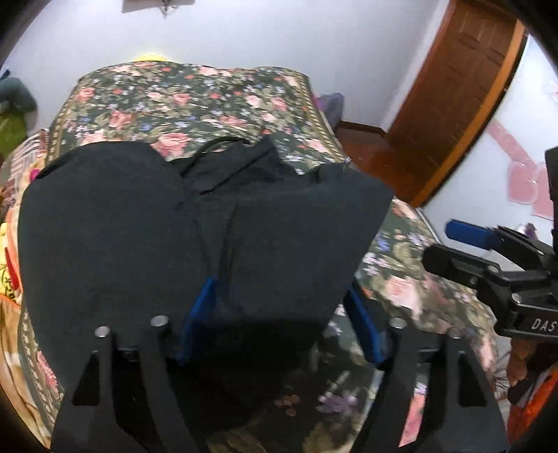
whats closer to the camera the floral bedspread @ (191, 97) or the spot at pixel (192, 144) -> The spot at pixel (192, 144).
What's the camera depth reading for the spot at pixel (310, 45)? -> 1051 mm.
Estimate the camera's range to the spot at pixel (222, 91). -> 458 mm.
delta depth the spot at pixel (194, 97) vs the spot at pixel (445, 296)? -> 238 mm.
What's the range from the camera to the spot at pixel (441, 150)? -> 1373 mm.
please estimate depth for the spot at pixel (384, 229) -> 243 mm.
